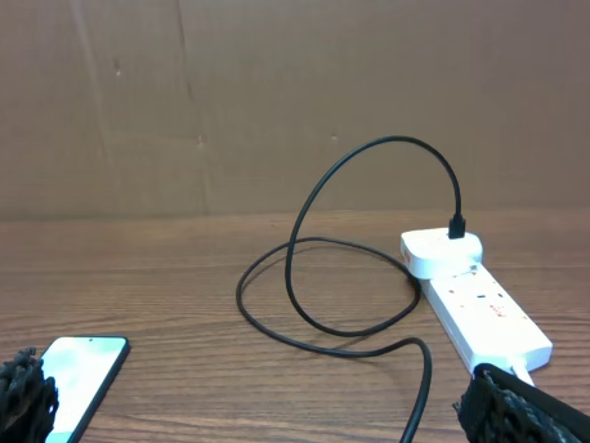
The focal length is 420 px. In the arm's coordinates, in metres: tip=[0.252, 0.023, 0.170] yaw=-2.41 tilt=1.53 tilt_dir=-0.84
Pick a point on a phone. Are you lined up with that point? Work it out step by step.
Phone: at (84, 359)
Spot straight below the gripper: below the picture
Error right in the picture ≈ -0.172 m
Error up in the picture ≈ 0.202 m
Picture right, in the arm's axes = (cos(yaw), sin(yaw)) = (cos(-2.41), sin(-2.41)) = (-0.744, -0.668)
Picture up, in the arm's axes = (-sin(yaw), cos(yaw)) = (0.668, -0.744)
Move = error right × picture right + error up × picture up = -0.172 × (-0.744, -0.668) + 0.202 × (0.668, -0.744) = (0.263, -0.035) m
Target = tip + move = (0.252, 0.023) + (0.263, -0.035) = (0.515, -0.012) m
Distance to move = √(0.263² + (-0.035)²) = 0.265 m
Lined up (within 0.02 m)? 0.265 ≥ 0.02, so no
